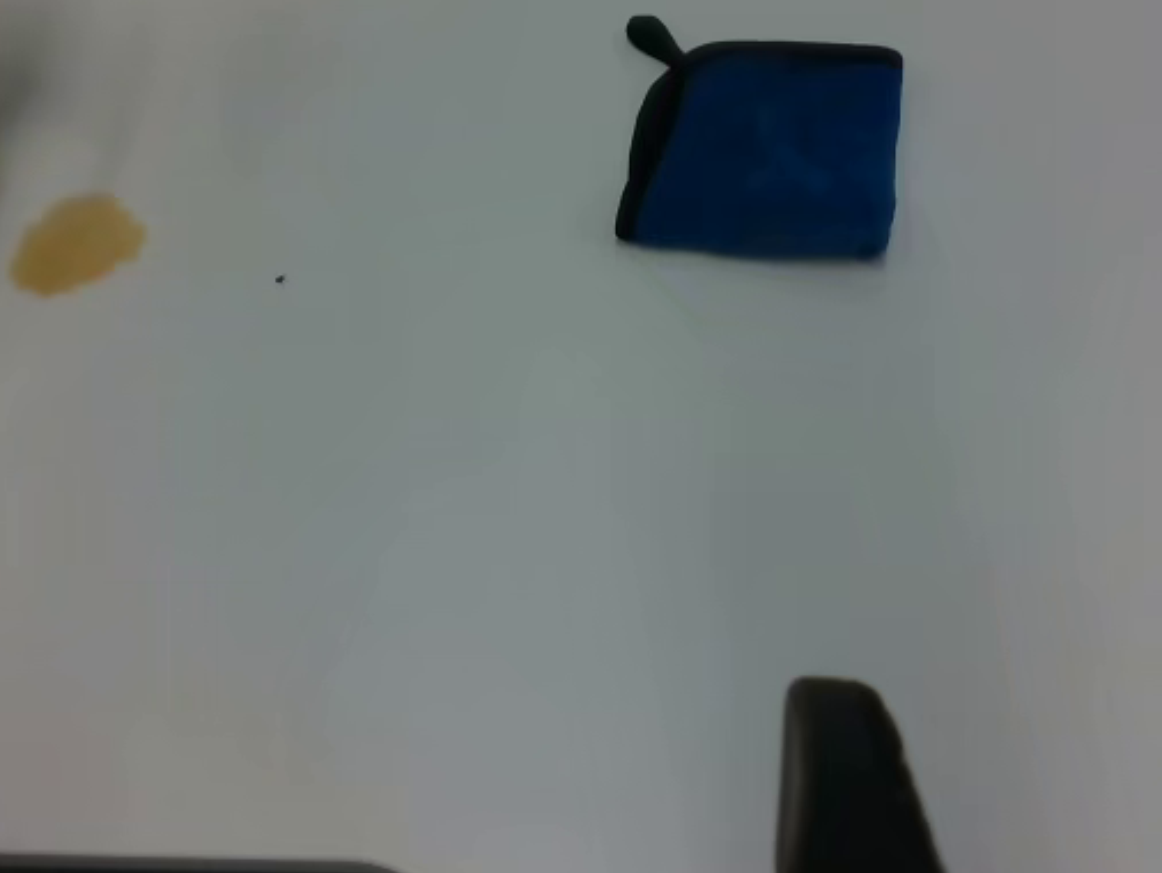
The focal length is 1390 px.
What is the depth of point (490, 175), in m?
0.622
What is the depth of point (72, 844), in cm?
47.7
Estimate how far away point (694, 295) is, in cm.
58.1
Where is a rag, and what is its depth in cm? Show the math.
Location: (772, 152)
Opposite edges: (634, 133), (895, 151)
Apparent span = √((895 − 634)² + (151 − 133)²) = 262 px
True span ≈ 11.2 cm
Distance from the camera = focal length × true span ÷ apparent span = 1390 × 11.2 ÷ 262 = 59.4 cm
